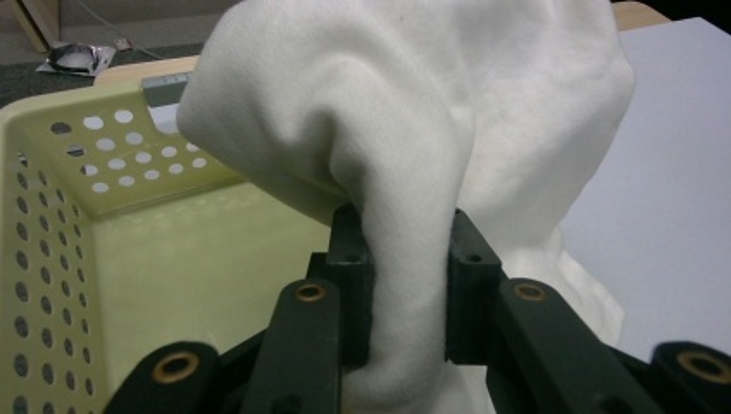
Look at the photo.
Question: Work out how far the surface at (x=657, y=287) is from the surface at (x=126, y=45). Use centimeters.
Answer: Somewhere around 171.7 cm.

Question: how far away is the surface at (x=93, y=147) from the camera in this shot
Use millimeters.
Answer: Looks like 211 mm.

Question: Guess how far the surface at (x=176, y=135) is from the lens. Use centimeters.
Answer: Estimated at 23.1 cm.

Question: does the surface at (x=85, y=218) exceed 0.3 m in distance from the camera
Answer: No.

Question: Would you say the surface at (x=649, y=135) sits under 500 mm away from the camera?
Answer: Yes.

